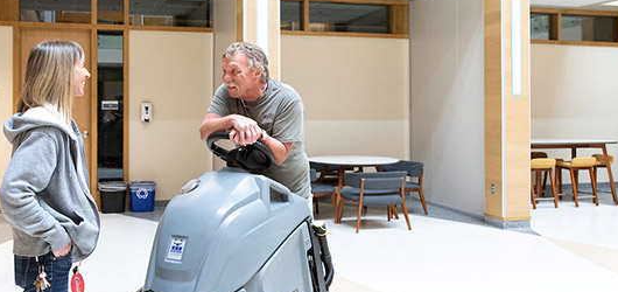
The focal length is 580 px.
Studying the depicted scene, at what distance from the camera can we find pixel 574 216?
7.44m

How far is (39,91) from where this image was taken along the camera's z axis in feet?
5.89

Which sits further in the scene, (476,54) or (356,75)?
(356,75)

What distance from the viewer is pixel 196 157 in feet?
25.9

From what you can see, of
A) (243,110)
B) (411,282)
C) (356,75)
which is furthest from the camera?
(356,75)

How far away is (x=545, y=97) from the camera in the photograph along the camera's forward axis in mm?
9712

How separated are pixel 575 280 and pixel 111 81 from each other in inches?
229

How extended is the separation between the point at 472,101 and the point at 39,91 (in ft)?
20.0

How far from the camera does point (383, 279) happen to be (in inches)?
173

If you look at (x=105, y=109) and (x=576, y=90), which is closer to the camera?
(x=105, y=109)

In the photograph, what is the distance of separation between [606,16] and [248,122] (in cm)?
996

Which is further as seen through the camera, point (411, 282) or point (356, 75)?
point (356, 75)

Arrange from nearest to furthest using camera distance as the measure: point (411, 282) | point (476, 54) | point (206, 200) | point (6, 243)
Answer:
point (206, 200) < point (411, 282) < point (6, 243) < point (476, 54)

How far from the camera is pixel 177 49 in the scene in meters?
7.82

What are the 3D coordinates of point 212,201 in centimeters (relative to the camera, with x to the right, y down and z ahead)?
(-28, 16, 167)

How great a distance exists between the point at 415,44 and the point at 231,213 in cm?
748

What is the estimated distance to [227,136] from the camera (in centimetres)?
201

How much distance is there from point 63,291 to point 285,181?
88cm

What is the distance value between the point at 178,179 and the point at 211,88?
4.34 feet

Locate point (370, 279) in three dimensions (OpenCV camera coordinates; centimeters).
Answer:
(45, 99, 438)

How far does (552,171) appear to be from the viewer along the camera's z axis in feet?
26.9

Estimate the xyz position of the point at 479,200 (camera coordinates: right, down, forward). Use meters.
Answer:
(1.98, 0.64, 7.09)

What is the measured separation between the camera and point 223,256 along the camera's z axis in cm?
158
